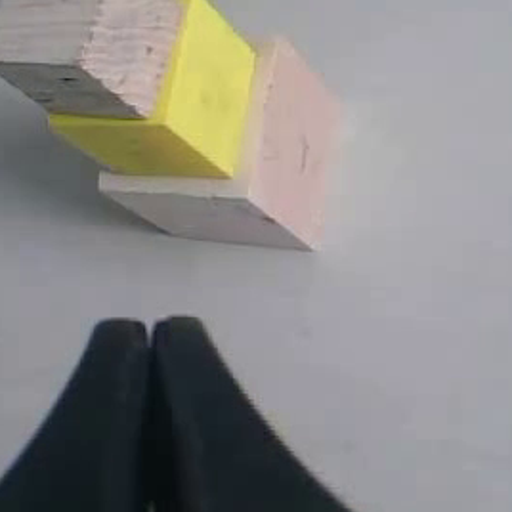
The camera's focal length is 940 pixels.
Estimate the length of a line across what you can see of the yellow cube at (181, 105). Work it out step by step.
Actual size ≈ 8.2 cm
Edges: (114, 171), (247, 42)
Size in the image = √((247 − 114)² + (171 − 42)²) = 185 px
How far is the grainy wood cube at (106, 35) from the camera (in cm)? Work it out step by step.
Actual size ≈ 6.6 cm
Edges: (1, 3), (169, 55)
Size in the image = √((169 − 1)² + (55 − 3)²) = 176 px
Distance from the camera = focal length × actual size ÷ size in the image = 940 × 6.6 ÷ 176 = 35.2 cm
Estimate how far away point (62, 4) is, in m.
0.338
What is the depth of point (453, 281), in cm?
41.9
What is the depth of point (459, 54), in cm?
45.9
